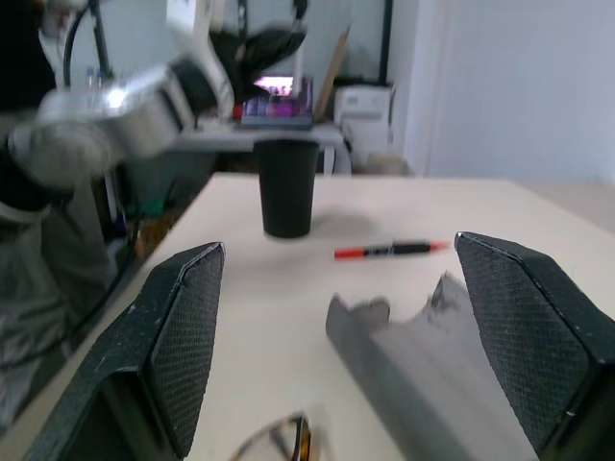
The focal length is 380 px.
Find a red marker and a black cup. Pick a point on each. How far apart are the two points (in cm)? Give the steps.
Red marker: pixel (417, 247), depth ≈ 42.5 cm
Black cup: pixel (291, 213), depth ≈ 44.7 cm
Offset in the image plane ≈ 14.7 cm
Depth offset = 44.7 - 42.5 = 2.2 cm
Straight-line distance = √(offset in the image plane² + depth offset²) = √(14.7² + 2.2²) = 14.9 cm
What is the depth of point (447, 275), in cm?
30.0
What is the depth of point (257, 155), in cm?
42.0
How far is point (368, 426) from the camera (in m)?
0.22
